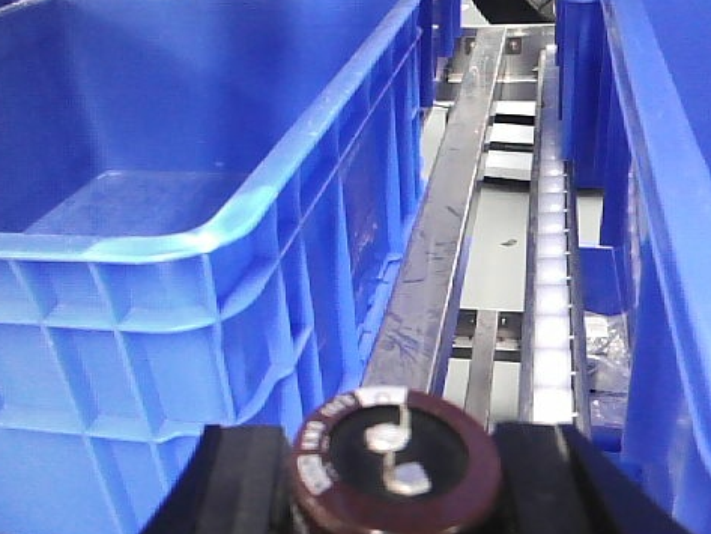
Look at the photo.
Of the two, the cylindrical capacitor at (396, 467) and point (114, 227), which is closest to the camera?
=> cylindrical capacitor at (396, 467)
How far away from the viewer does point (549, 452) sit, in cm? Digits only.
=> 10.2
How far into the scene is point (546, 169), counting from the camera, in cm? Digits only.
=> 66.7
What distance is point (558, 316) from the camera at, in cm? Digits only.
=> 48.2
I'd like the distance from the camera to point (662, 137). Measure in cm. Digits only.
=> 25.2
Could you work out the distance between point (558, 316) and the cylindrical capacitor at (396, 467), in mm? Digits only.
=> 407
